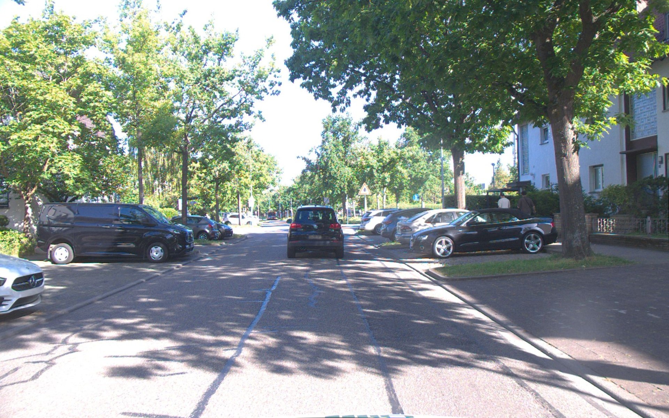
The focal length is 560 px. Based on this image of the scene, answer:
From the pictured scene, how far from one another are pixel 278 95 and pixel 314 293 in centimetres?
2179

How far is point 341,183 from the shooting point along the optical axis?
202 ft

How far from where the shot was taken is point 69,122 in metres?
21.4

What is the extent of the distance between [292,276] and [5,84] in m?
12.2

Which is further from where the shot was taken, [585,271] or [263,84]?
[263,84]

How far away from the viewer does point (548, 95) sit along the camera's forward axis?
13806mm

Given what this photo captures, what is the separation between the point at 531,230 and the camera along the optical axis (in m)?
17.4

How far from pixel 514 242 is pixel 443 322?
34.3ft

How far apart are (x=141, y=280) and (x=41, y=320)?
16.5ft

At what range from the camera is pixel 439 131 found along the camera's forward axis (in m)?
22.8

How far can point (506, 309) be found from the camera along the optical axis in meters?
8.47

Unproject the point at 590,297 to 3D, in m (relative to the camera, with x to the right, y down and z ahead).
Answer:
(3.93, 1.38, 8.84)

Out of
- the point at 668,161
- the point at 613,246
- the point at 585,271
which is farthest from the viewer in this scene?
the point at 668,161

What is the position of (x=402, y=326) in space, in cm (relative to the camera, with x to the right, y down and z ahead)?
(85, 155, 756)

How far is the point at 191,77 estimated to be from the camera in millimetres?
25475

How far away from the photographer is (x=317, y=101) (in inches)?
901

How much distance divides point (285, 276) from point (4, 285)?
5981 millimetres

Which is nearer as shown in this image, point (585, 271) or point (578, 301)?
point (578, 301)

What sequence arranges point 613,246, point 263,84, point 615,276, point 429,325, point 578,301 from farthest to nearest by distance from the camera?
1. point 263,84
2. point 613,246
3. point 615,276
4. point 578,301
5. point 429,325

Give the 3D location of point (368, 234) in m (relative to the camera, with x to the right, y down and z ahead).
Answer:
(1.72, 1.65, 33.59)

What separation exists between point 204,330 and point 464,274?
675 cm

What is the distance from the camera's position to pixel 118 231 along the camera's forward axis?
18.7m

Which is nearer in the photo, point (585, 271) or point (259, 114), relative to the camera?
point (585, 271)
